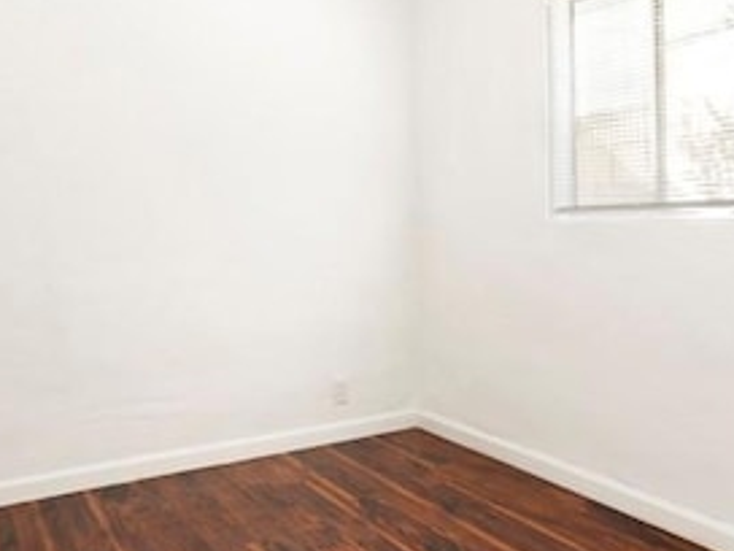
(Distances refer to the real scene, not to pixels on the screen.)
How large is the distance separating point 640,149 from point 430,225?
1.37 meters

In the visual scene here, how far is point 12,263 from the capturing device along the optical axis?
10.3 feet

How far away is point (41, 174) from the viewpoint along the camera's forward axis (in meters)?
3.18

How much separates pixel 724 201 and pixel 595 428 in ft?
3.44

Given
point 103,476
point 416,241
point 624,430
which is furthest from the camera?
point 416,241

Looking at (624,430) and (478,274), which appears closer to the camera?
(624,430)

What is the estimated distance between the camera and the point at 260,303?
3.65 metres

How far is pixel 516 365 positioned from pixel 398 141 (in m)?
1.35

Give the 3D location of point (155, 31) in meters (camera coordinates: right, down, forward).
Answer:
(-0.91, -1.08, 3.32)

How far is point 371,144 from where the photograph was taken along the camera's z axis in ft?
12.8

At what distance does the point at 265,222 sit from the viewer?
3.64m

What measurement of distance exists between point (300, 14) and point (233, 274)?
1.30 metres

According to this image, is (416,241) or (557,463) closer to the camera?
(557,463)

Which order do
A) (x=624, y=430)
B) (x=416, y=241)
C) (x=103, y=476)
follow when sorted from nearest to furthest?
(x=624, y=430), (x=103, y=476), (x=416, y=241)

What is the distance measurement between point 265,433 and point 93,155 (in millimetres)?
1478

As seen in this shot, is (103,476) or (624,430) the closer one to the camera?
(624,430)

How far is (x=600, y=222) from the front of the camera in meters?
2.88

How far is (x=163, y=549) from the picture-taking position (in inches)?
106

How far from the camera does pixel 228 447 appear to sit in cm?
359

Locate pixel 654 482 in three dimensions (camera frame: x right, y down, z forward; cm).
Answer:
(105, 74, 272)

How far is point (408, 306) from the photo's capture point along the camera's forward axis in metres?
4.05

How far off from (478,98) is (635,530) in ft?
6.52

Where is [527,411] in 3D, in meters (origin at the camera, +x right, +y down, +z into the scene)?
(0.72, 0.59, 3.34)
